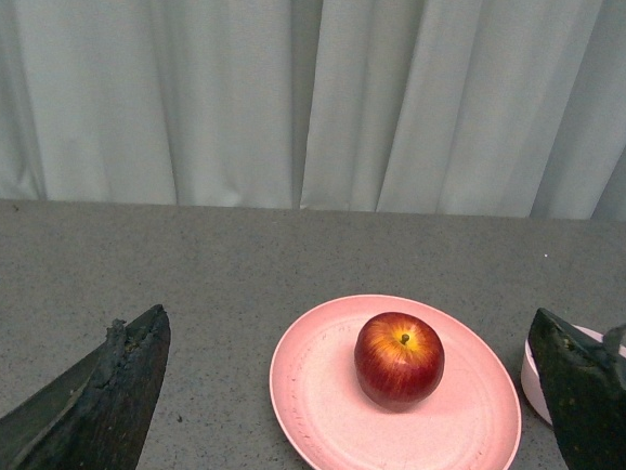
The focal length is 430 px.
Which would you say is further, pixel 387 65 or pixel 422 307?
pixel 387 65

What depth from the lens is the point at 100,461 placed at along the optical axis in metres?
0.071

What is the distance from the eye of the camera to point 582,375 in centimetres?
8.1

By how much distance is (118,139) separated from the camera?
632 millimetres

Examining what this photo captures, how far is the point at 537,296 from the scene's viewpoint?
56.3cm

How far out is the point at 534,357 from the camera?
0.322 feet

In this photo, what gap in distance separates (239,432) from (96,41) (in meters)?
0.510

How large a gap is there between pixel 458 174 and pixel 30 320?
24.32 inches

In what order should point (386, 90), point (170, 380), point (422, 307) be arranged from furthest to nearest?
1. point (386, 90)
2. point (422, 307)
3. point (170, 380)

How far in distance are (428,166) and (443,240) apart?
0.118 metres

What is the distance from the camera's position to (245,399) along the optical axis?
39.7 cm

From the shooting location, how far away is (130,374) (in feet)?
0.256

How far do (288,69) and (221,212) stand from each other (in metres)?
0.237

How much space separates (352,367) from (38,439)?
1.278 ft

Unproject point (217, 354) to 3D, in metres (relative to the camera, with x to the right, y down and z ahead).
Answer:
(-0.099, 0.123, 0.440)

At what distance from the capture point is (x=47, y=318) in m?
0.467

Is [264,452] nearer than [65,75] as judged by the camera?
Yes

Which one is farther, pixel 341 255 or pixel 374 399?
pixel 341 255

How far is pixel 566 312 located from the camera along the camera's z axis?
53.9 centimetres

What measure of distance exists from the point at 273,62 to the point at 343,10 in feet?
0.361

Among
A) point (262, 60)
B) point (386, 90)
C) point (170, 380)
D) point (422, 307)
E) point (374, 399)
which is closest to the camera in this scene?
point (374, 399)

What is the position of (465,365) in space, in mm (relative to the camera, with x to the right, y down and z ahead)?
(153, 131, 433)

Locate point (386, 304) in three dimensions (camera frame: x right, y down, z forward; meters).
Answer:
(0.082, 0.078, 0.486)
